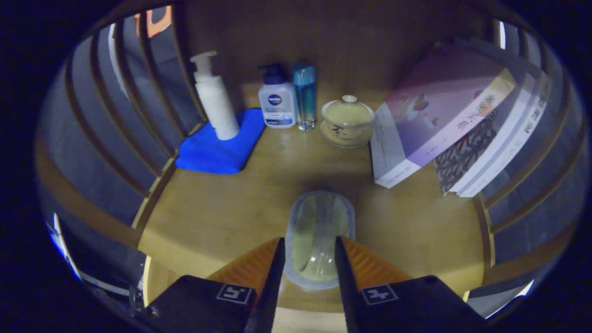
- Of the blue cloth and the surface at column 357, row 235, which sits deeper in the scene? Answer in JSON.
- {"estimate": "blue cloth"}
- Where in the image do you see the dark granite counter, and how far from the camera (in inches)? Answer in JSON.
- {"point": null, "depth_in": null}
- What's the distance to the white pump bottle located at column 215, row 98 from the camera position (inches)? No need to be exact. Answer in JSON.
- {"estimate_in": 10}
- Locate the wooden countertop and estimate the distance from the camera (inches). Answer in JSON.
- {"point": [211, 215], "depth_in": 9}
